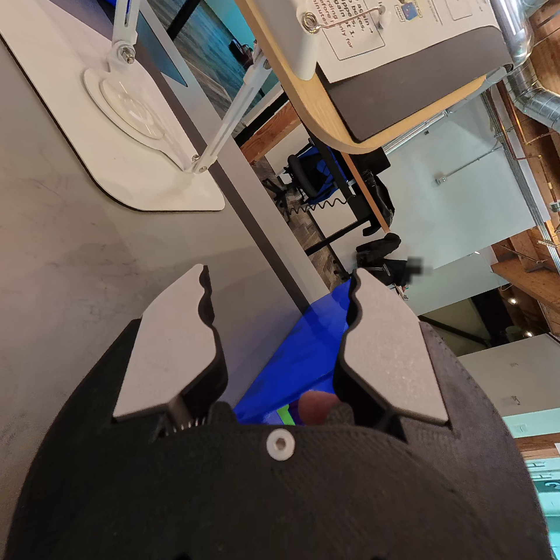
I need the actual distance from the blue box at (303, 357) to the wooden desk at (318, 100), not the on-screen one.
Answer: A string stretched from the blue box at (303, 357) to the wooden desk at (318, 100) would measure 191 mm.
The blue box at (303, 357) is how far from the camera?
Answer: The distance from the camera to the blue box at (303, 357) comes out to 194 mm.
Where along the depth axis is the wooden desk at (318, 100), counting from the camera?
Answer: By my estimate, the wooden desk at (318, 100) is 162 mm from the camera.
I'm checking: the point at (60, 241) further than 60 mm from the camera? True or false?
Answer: true
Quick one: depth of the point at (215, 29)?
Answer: In this image, the depth of the point at (215, 29) is roughly 4930 mm.
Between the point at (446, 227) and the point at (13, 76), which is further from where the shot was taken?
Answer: Between the point at (446, 227) and the point at (13, 76), the one that lies farther from the camera is the point at (446, 227).
